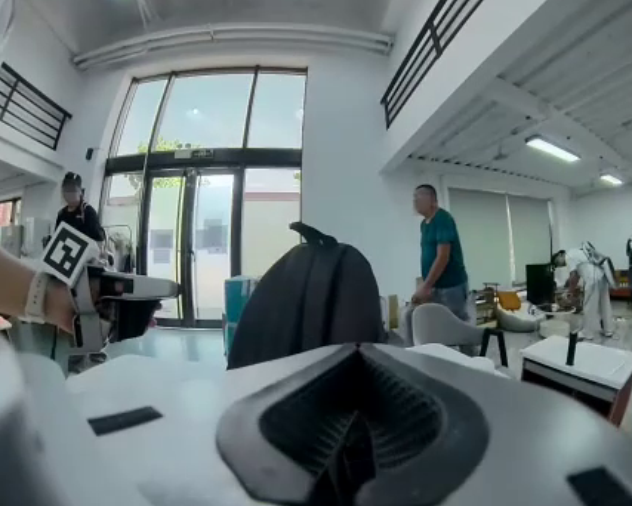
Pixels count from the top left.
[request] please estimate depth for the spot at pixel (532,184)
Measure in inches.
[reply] About 128.7 inches.
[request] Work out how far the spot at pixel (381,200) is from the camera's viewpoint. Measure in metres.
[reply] About 3.161 metres.
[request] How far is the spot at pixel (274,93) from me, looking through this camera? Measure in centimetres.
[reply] About 330.0 centimetres.
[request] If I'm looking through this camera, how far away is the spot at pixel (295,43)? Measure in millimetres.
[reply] About 2915 millimetres.
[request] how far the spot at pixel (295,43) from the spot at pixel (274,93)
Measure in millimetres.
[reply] About 970 millimetres.
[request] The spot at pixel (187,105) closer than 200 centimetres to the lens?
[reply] No.
